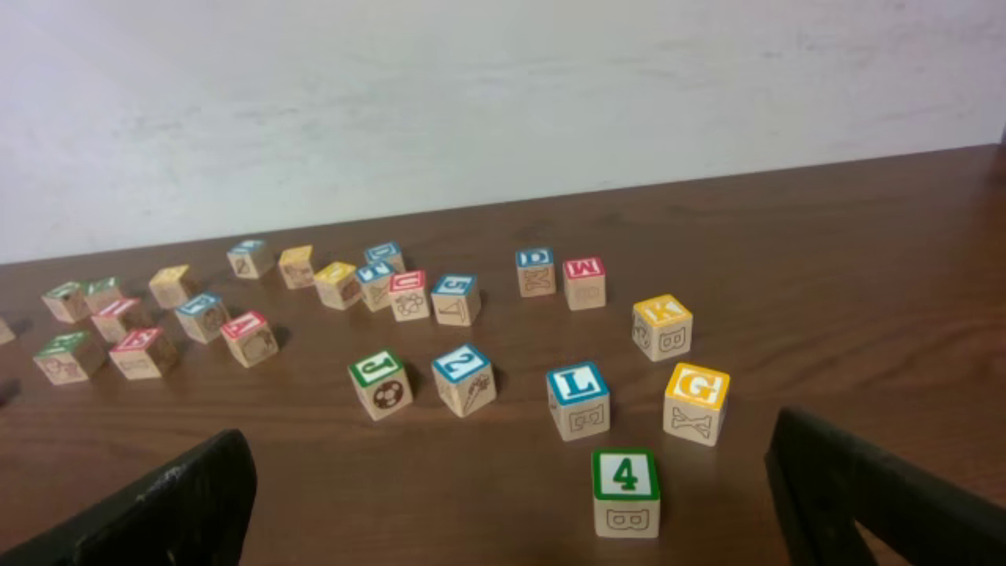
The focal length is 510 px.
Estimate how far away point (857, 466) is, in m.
0.072
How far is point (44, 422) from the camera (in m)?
0.382
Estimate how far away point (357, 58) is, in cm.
54.3
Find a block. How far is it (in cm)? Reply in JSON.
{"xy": [700, 385], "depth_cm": 28.7}
